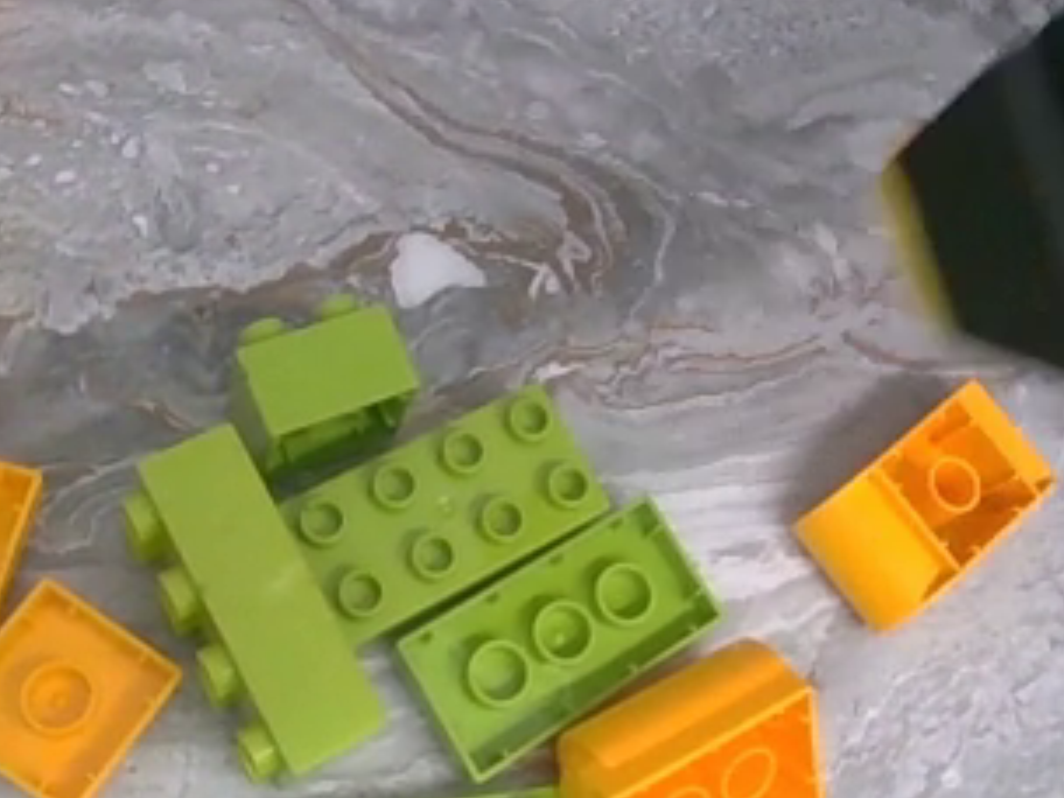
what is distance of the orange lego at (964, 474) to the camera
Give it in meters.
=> about 0.318 m
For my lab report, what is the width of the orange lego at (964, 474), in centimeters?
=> about 3.1 cm
